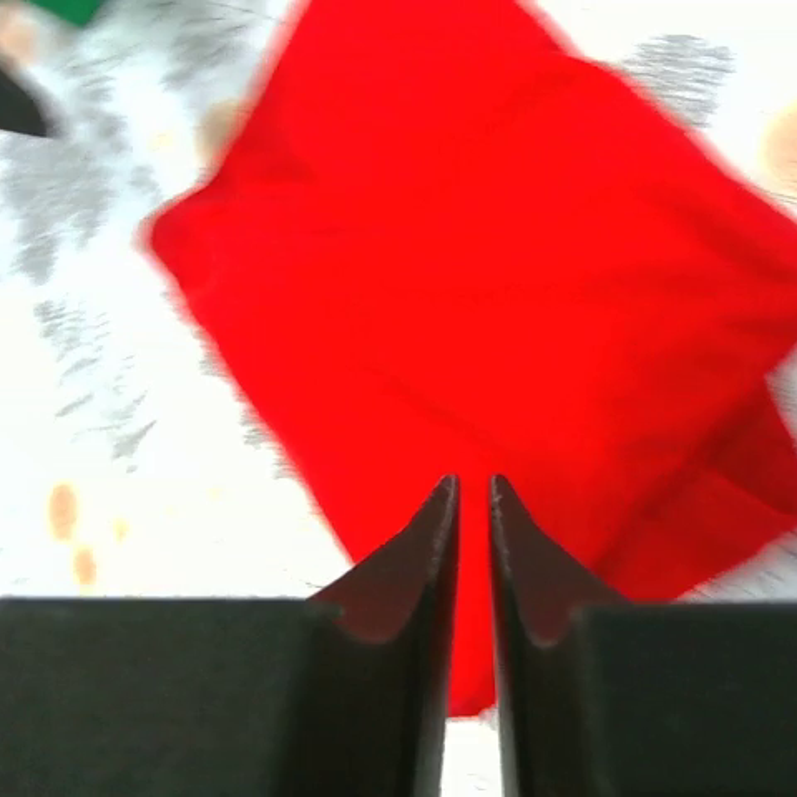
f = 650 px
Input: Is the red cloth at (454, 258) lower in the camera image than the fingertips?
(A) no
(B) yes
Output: A
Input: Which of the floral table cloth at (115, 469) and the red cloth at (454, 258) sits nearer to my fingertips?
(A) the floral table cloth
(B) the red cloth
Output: B
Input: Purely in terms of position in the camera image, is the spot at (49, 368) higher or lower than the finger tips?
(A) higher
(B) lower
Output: A
